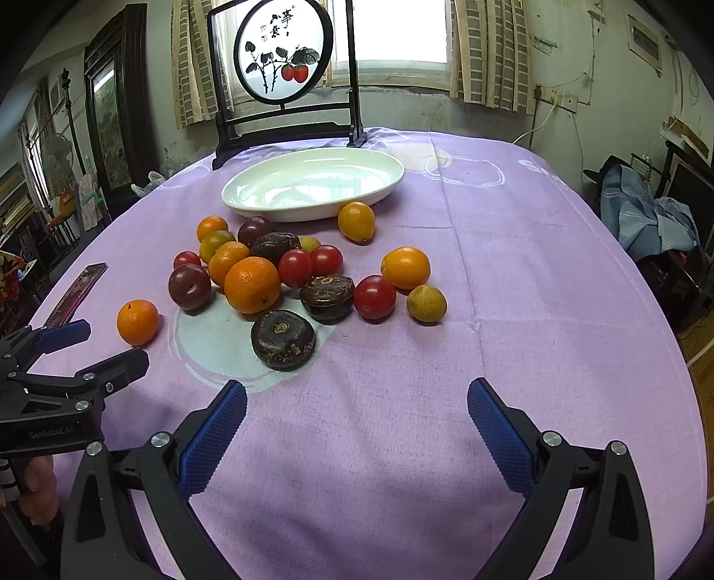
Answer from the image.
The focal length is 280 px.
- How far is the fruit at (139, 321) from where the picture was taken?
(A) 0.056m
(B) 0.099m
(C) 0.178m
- C
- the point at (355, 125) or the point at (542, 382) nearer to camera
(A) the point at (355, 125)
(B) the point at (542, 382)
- B
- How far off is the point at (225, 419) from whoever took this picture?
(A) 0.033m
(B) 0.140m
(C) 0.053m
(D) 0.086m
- D
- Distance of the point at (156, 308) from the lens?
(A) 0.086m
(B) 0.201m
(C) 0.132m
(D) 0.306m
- B
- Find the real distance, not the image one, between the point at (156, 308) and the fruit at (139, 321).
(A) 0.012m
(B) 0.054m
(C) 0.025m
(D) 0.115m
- C
